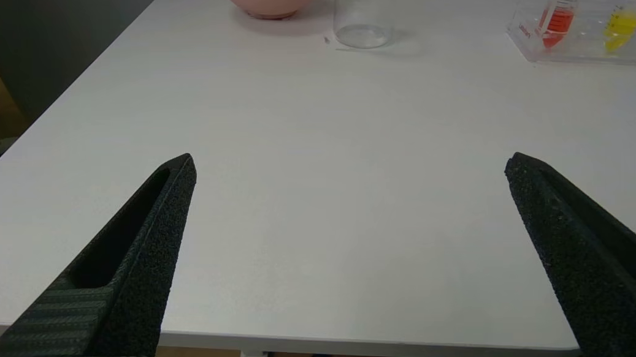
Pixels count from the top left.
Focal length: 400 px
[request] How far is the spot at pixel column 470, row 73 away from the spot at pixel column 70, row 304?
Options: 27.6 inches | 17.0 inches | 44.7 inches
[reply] 17.0 inches
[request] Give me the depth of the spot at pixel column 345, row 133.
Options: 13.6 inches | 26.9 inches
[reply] 13.6 inches
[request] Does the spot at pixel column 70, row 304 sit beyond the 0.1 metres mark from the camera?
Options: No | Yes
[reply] No
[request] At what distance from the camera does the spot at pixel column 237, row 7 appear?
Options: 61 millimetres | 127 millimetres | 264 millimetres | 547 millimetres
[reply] 547 millimetres
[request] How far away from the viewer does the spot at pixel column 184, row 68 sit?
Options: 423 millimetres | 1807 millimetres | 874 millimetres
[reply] 423 millimetres
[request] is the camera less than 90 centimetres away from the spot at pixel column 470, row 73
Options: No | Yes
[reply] Yes
